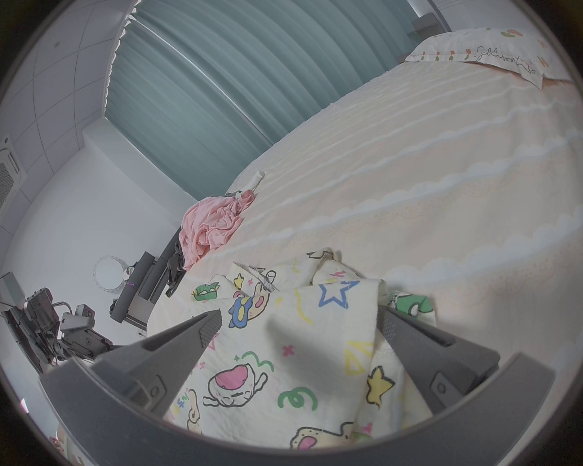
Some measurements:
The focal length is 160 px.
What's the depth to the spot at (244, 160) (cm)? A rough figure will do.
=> about 162 centimetres
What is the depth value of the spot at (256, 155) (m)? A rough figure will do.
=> about 1.54 metres
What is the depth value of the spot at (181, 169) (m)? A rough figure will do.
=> about 1.86 metres
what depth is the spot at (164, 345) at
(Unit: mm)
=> about 43 millimetres
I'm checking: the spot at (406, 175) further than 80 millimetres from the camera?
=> yes
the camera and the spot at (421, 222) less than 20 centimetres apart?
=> yes
